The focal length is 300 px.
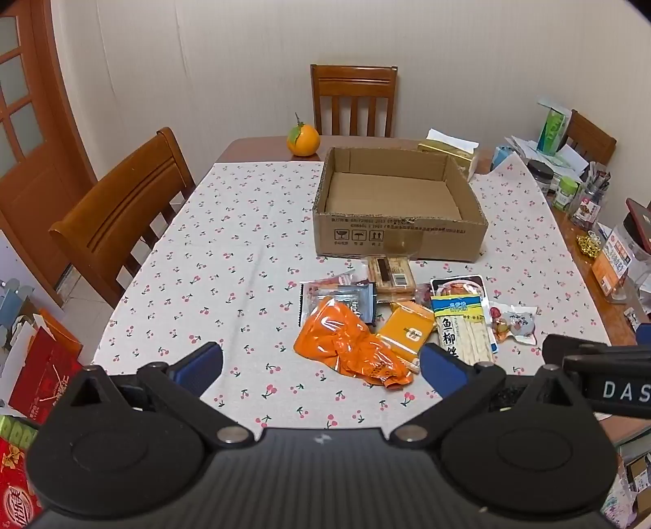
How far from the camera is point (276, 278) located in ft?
1.412

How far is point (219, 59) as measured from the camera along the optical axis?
1.142m

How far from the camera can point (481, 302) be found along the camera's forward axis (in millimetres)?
363

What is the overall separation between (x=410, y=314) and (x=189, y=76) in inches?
61.53

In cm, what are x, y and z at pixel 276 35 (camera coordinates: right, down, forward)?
(-20.5, -108.2, 105.8)

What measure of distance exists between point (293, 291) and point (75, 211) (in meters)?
0.401

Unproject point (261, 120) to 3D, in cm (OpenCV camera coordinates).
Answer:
(-30.7, -77.7, 138.3)

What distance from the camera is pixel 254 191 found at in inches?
23.43

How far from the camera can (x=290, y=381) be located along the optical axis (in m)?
0.322

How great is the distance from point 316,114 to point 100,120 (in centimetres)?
138.8

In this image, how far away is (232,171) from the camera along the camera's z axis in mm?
666

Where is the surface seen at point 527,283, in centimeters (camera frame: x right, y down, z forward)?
(32.9, 1.7, 40.4)

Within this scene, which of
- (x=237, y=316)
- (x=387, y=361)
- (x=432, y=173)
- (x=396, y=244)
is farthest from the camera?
(x=432, y=173)

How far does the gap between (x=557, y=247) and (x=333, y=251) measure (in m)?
0.444

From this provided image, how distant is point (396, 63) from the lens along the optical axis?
1113mm

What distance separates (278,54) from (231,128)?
476 mm

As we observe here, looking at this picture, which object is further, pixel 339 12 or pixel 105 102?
pixel 105 102

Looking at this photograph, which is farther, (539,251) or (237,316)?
(539,251)

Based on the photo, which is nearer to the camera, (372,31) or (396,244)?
(396,244)

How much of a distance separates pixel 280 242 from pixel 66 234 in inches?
14.35

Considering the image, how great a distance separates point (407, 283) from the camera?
374 millimetres

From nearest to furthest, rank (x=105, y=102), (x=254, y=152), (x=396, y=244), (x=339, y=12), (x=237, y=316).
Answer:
1. (x=237, y=316)
2. (x=396, y=244)
3. (x=254, y=152)
4. (x=339, y=12)
5. (x=105, y=102)

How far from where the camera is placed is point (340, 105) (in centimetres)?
126.1
